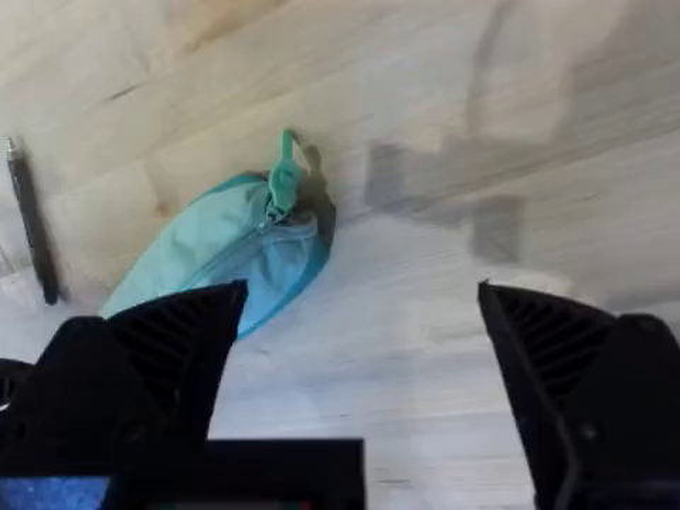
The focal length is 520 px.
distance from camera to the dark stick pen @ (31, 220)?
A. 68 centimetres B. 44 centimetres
B.
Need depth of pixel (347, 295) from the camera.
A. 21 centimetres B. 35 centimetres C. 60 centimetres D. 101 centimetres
B.
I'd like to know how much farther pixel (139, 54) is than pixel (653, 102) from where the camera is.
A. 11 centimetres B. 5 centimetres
A.
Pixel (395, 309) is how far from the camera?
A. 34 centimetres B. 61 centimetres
A.
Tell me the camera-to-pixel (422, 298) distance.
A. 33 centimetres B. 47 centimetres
A.
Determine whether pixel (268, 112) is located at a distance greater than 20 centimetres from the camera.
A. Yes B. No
A.
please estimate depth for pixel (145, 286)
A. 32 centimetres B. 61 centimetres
A.
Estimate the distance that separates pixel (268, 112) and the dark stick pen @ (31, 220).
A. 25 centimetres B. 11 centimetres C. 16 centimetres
A.
